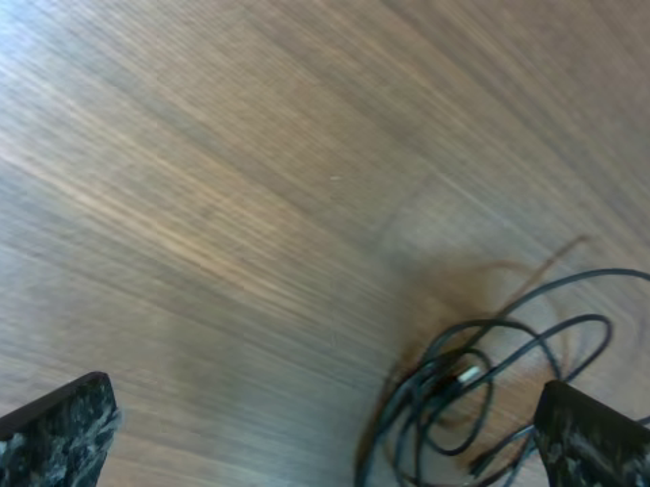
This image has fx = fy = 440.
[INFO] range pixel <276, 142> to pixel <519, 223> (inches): 6
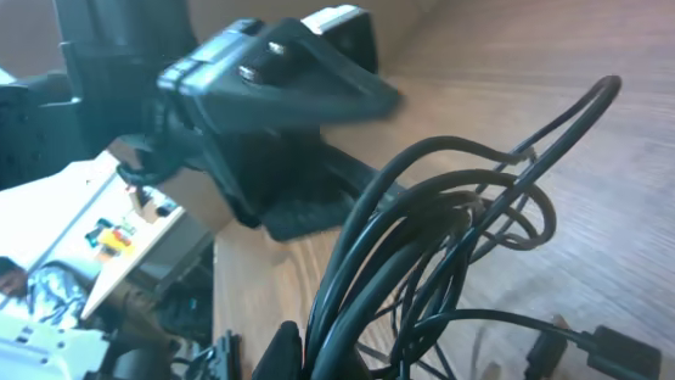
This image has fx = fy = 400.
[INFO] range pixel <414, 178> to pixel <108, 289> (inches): 83
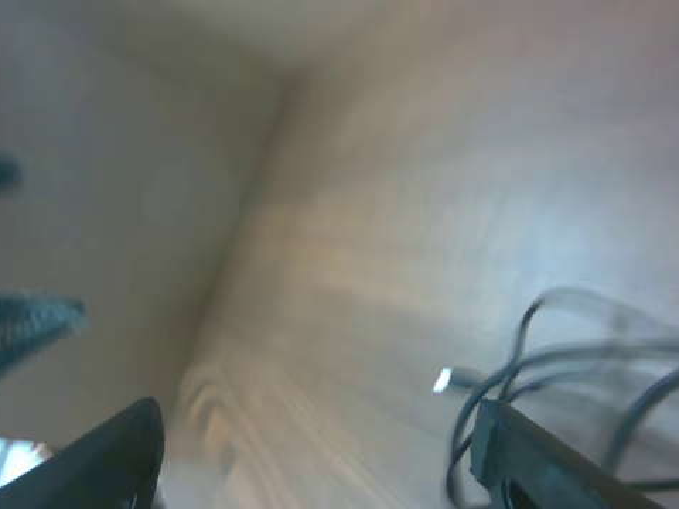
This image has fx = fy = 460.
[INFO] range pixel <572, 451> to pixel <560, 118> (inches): 11
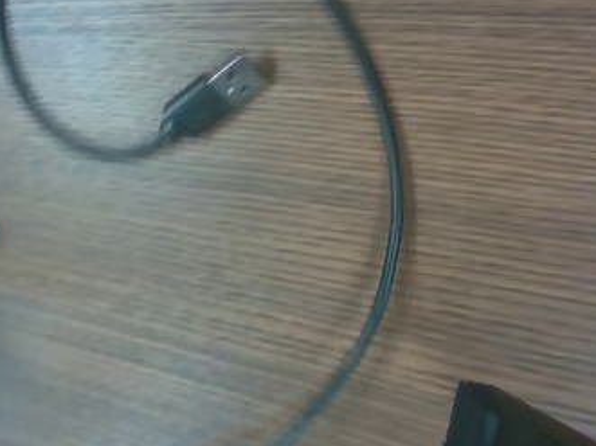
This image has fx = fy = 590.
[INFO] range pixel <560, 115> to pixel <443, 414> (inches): 4
